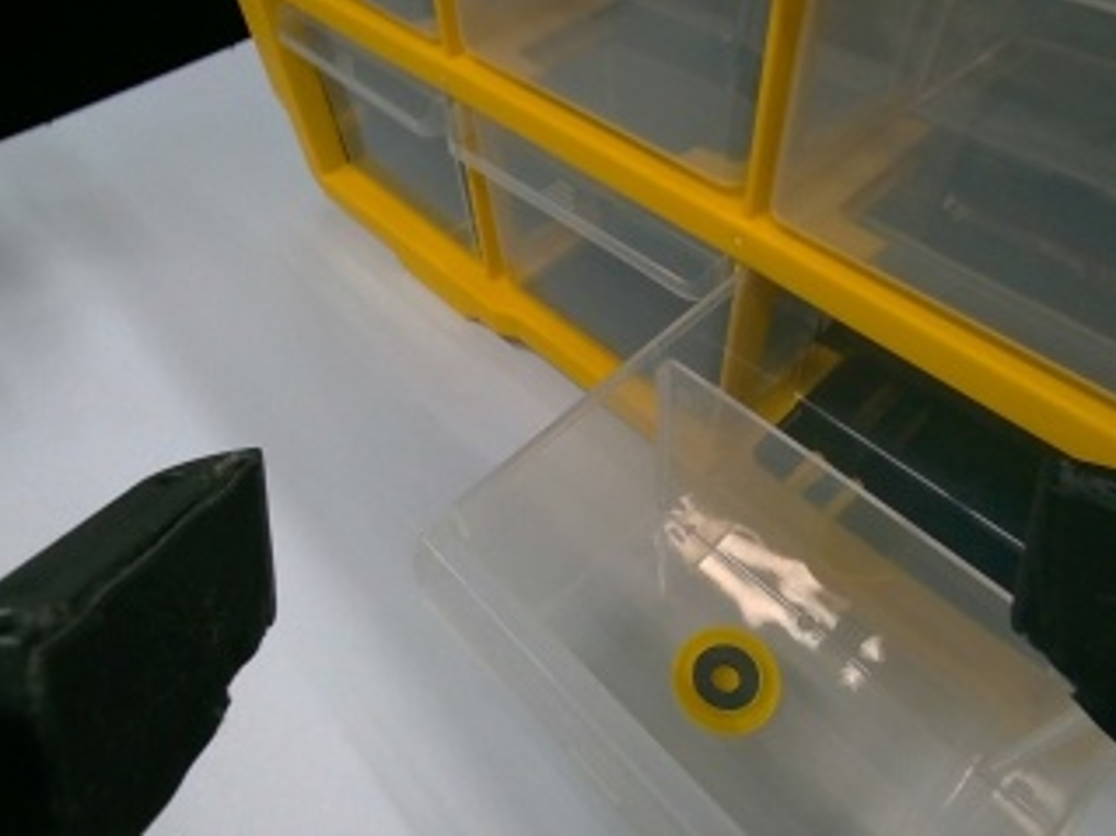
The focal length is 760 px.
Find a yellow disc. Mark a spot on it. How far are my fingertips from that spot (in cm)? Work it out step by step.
Where the fingertips would meet: pixel (625, 460), depth ≈ 11.2 cm
Yellow disc: pixel (729, 680), depth ≈ 21.9 cm
Forward = object depth − fingertip depth = 21.9 − 11.2 = 10.7 cm
Right of the fingertips ≈ 3.8 cm
Down from the fingertips ≈ 7.0 cm
Total distance = √(forward² + right² + down²) = √(10.7² + 3.8² + 7.0²) = 13.3 cm
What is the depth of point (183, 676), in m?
0.071
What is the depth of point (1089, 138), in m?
0.122
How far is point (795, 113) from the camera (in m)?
0.161
